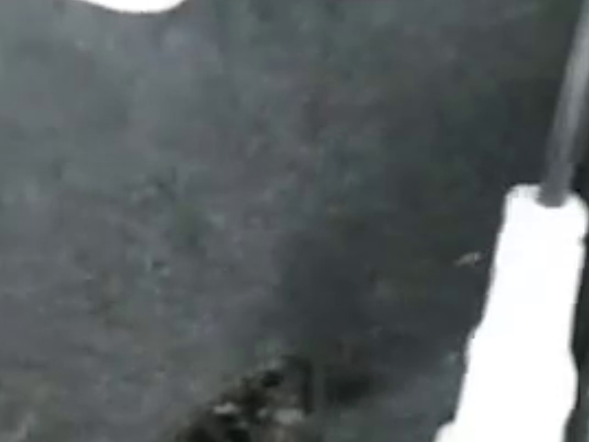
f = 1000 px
Straight-line distance, the small white plug @ (513,379) to the surface at (141,111): 47 mm.
Straight-line distance, the surface at (190,385) to the surface at (165,372): 3 mm.
Straight-line distance, the surface at (214,401) to the surface at (467,438): 31 mm.
Straight-line distance, the surface at (394,216) to the surface at (390,438): 32 mm.
From where the picture was taken, the small white plug @ (513,379) is about 102 mm away.
The surface at (467,438) sits 105 mm from the camera.
